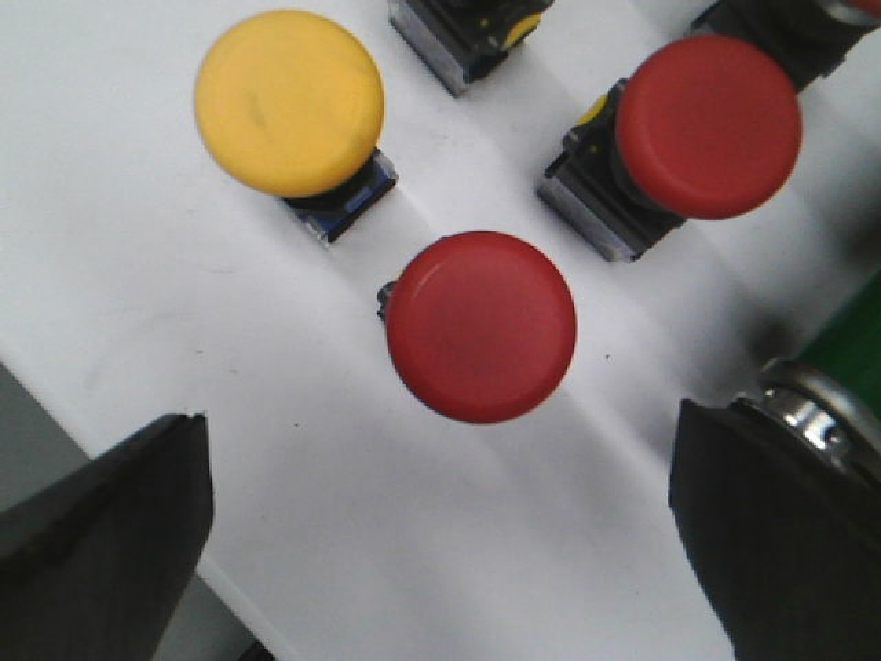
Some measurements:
| horizontal and vertical fingertip correction for the red button seen at (x=478, y=310) | 8mm to the right and 24mm up. |
| the red button seen at (x=478, y=310) forward separation from the gripper tips along the gripper's pointing direction | 27mm. |
